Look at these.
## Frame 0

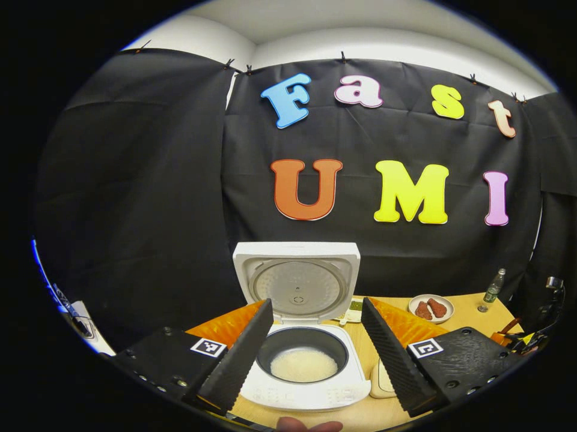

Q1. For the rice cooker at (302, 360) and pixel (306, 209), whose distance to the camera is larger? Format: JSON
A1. {"result": "pixel (306, 209)"}

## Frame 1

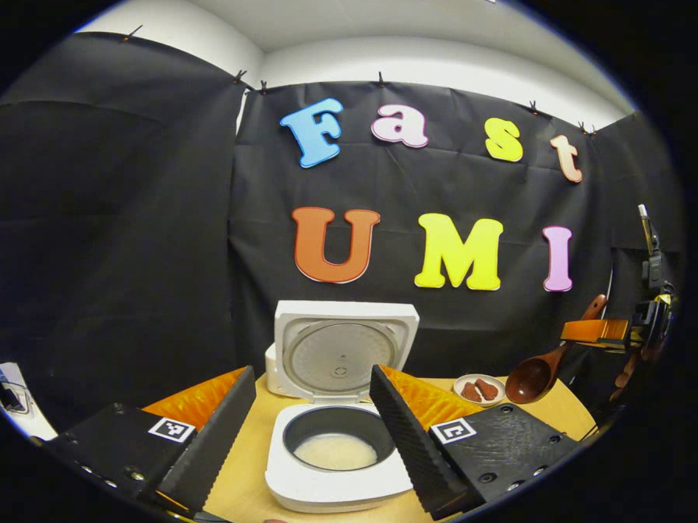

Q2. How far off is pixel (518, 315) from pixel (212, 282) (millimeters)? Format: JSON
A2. {"result_mm": 1143}

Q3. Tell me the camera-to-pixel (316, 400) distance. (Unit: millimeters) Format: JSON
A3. {"result_mm": 408}

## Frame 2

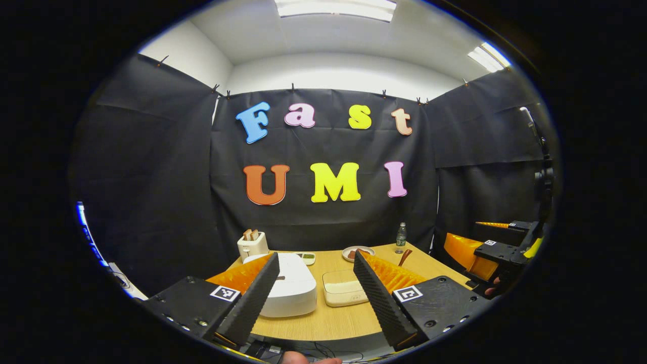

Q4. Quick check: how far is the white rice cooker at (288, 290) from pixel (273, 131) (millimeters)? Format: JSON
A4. {"result_mm": 1076}

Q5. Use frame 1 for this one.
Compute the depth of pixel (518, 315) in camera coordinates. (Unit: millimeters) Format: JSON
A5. {"result_mm": 769}

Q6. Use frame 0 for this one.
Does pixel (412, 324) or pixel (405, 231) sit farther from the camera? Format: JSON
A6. {"result": "pixel (405, 231)"}

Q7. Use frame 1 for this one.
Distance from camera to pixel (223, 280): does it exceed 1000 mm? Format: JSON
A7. {"result": false}

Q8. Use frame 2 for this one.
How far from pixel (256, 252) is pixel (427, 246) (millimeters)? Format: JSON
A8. {"result_mm": 1276}

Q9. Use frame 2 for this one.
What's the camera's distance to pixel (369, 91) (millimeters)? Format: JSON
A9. {"result_mm": 1150}

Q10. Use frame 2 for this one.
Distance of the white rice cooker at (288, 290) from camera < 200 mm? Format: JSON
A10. {"result": false}

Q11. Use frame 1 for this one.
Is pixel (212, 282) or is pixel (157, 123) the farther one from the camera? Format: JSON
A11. {"result": "pixel (212, 282)"}

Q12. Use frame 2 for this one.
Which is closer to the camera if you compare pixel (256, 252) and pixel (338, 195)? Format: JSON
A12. {"result": "pixel (256, 252)"}

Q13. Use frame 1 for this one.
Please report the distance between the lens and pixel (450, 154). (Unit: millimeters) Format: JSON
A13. {"result_mm": 842}

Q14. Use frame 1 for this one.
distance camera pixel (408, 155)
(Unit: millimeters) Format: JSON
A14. {"result_mm": 857}

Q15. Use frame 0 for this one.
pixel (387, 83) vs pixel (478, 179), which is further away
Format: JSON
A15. {"result": "pixel (387, 83)"}

